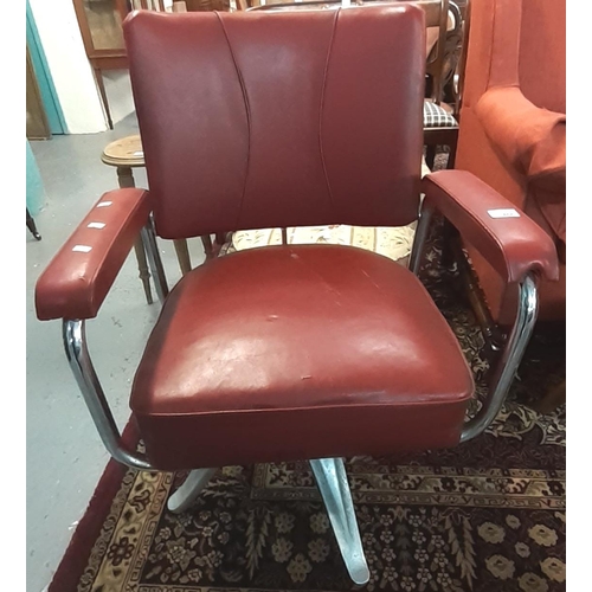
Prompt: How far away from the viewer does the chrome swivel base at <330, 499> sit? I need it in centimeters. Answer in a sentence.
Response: The estimated depth of the chrome swivel base at <330, 499> from the camera is 141.9 centimeters.

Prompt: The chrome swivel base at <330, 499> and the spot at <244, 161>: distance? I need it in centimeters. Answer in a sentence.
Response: Measured point to point, the chrome swivel base at <330, 499> and the spot at <244, 161> are 57.2 centimeters apart.

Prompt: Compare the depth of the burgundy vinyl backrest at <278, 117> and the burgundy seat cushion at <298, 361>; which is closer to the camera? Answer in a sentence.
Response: For the burgundy vinyl backrest at <278, 117> versus the burgundy seat cushion at <298, 361>, closer to the camera is the burgundy seat cushion.

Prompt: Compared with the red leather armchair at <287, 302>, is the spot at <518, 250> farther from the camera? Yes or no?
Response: no

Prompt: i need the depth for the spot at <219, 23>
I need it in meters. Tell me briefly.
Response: The spot at <219, 23> is at a depth of 1.386 meters.

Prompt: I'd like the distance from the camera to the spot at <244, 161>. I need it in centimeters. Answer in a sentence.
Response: From the lens, the spot at <244, 161> is about 143.3 centimeters away.

